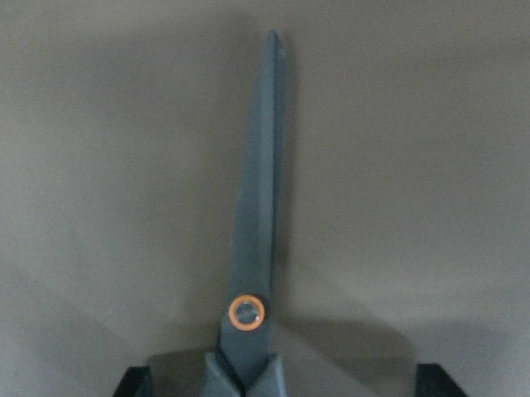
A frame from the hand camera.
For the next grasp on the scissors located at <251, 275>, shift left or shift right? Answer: I'm going with left.
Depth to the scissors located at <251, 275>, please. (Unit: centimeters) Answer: Estimated at 13.1 centimetres.
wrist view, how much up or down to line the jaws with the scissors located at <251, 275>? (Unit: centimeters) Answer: Nudge it 4.4 centimetres up.
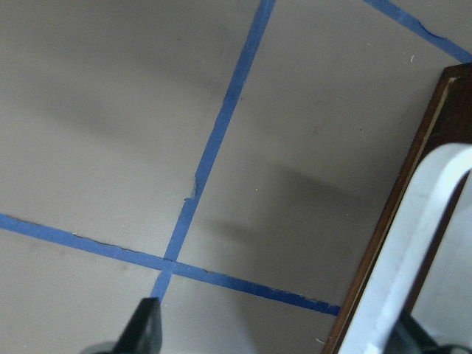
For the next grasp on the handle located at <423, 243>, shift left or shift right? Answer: I'm going with right.
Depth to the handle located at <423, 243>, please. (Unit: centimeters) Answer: Estimated at 14.3 centimetres.
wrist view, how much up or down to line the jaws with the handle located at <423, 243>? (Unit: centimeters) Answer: Nudge it 3.2 centimetres up.
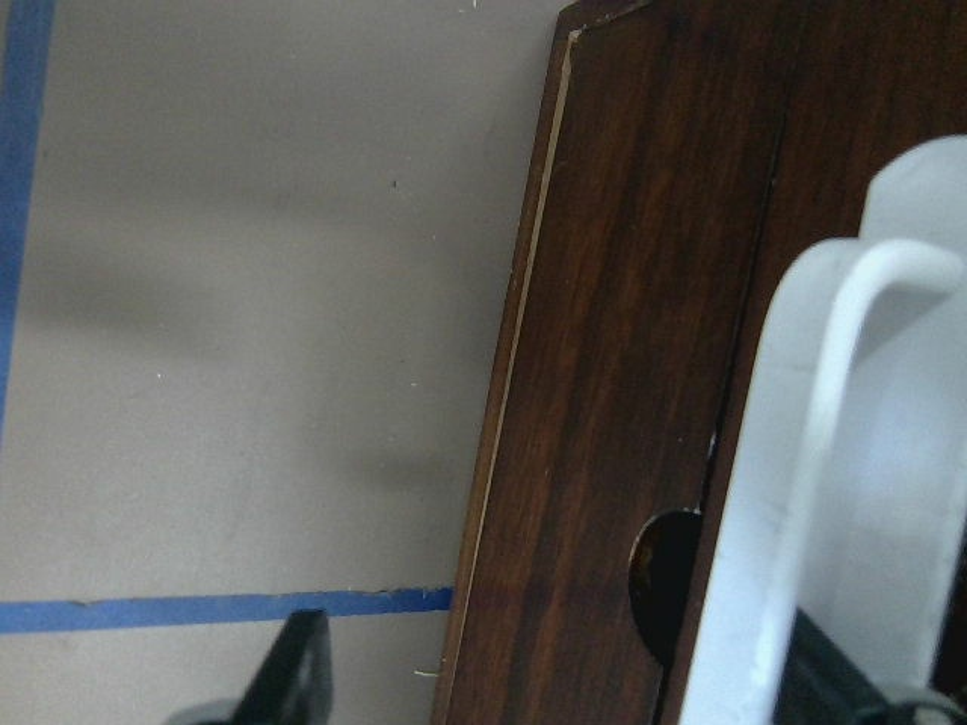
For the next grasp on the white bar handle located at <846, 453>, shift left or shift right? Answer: I'm going with right.
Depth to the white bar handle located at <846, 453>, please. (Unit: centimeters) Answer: Estimated at 12.7 centimetres.
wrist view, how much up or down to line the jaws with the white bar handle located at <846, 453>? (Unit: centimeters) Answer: Nudge it 4.5 centimetres up.
